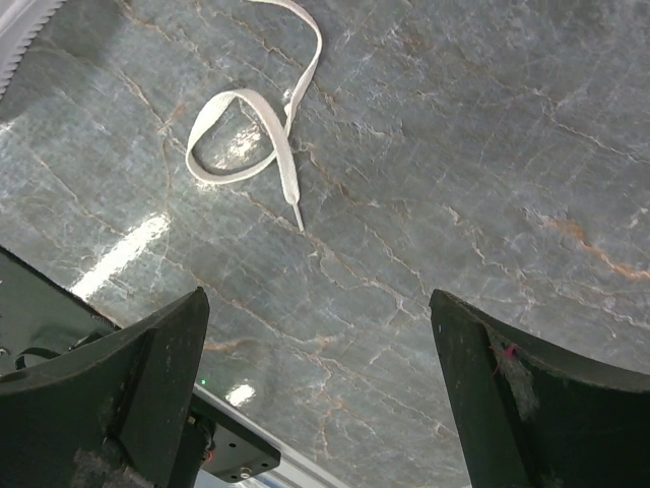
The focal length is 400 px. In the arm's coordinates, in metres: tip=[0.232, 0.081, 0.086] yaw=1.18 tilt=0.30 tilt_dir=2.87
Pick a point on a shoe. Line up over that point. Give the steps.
Shoe: pixel (23, 17)
Spot straight below the gripper: (323, 205)
Gap right in the picture ~ -0.111 m
Gap up in the picture ~ 0.089 m
Picture right, in the arm's axes = (cos(yaw), sin(yaw)) = (cos(1.18), sin(1.18)) = (0.381, 0.925)
Picture up, in the arm's axes = (-sin(yaw), cos(yaw)) = (-0.925, 0.381)
Move = gap right * picture right + gap up * picture up = -0.111 * (0.381, 0.925) + 0.089 * (-0.925, 0.381) = (-0.125, -0.069) m
New position = tip + move = (0.232, 0.081) + (-0.125, -0.069) = (0.107, 0.012) m
Distance to move = sqrt((-0.125)**2 + (-0.069)**2) = 0.143 m
Lined up before the move (within 0.02 m)? 0.143 >= 0.02, so no
